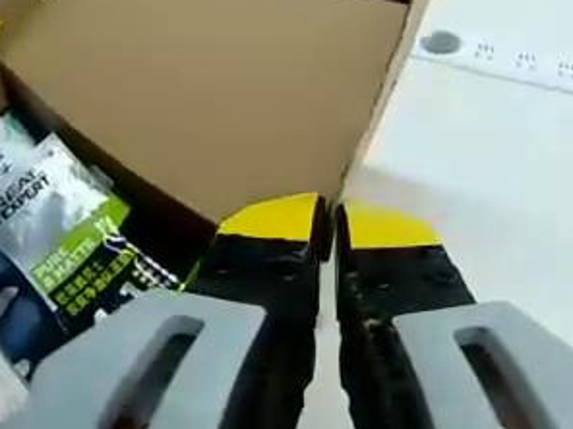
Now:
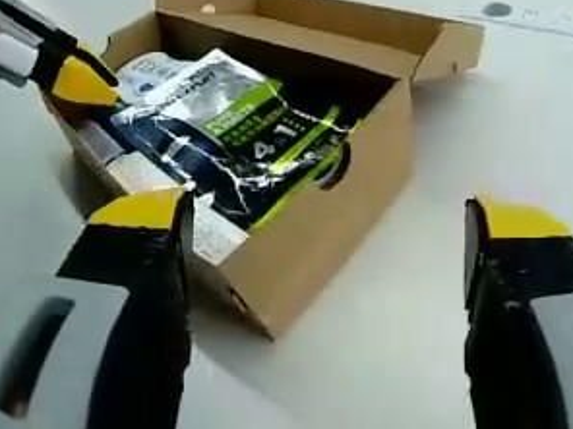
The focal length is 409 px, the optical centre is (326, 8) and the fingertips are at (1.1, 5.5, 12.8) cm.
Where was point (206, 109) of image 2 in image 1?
[36, 241]
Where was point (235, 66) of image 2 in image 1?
[70, 173]
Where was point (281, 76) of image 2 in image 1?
[127, 191]
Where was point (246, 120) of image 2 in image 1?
[85, 268]
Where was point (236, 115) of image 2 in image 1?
[73, 257]
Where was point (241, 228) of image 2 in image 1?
out of view
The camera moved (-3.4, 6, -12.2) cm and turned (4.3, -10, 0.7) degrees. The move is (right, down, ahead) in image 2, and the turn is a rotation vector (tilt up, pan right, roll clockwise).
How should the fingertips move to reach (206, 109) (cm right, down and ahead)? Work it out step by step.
Match in image 1: (36, 241)
Lens distortion: too large to triangulate
Estimated depth ≈ 27.9 cm
Right of the camera ≈ -8.6 cm
Down from the camera ≈ 7.3 cm
Offset = (right, down, depth) − fingertips = (-8.6, 7.3, 27.9) − (1.1, 5.5, 12.8) = (-9.7, 1.8, 15.1) cm
Between the fingers? no
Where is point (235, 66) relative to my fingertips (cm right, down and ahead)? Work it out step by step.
Match in image 1: (70, 173)
Lens distortion: too large to triangulate
Estimated depth ≈ 32.3 cm
Right of the camera ≈ -7.4 cm
Down from the camera ≈ 4.7 cm
Offset = (right, down, depth) − fingertips = (-7.4, 4.7, 32.3) − (1.1, 5.5, 12.8) = (-8.5, -0.8, 19.5) cm
Between the fingers? no
